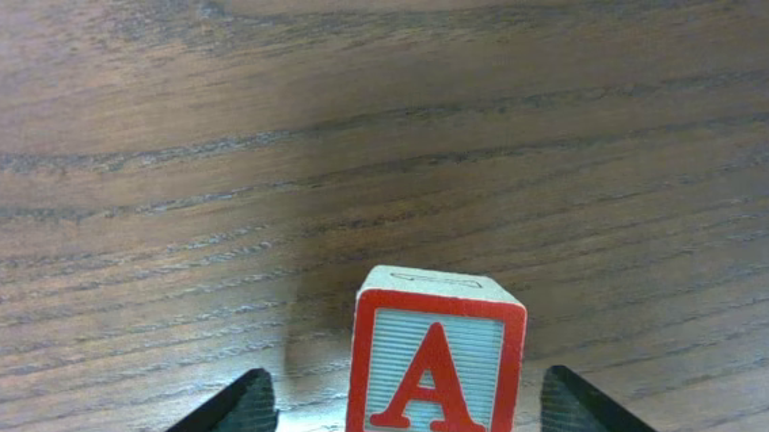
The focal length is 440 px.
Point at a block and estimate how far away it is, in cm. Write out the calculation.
Location: (440, 320)
Edge pixels: (353, 355), (518, 373)
Size in the image = √((518 - 353)² + (373 - 355)²) = 166 px
True size ≈ 2.8 cm
Depth = focal length × true size / size in the image = 440 × 2.8 / 166 = 7.4 cm
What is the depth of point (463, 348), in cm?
7.3
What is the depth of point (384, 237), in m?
0.105
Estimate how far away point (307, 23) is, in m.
0.102
